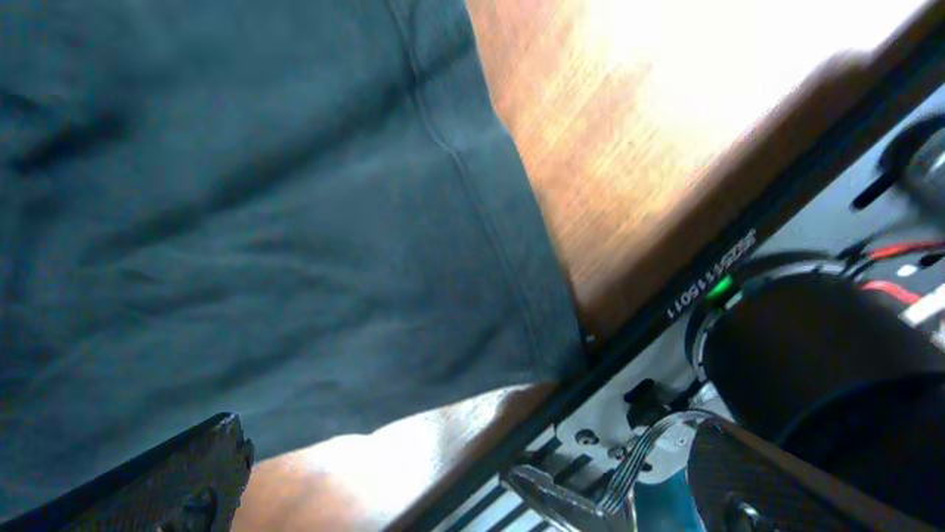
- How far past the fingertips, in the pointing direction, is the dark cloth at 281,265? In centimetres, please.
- 11.7 cm
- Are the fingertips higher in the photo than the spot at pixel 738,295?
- no
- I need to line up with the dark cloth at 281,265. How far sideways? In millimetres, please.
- left by 82 mm
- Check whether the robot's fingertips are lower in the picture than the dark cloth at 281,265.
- yes
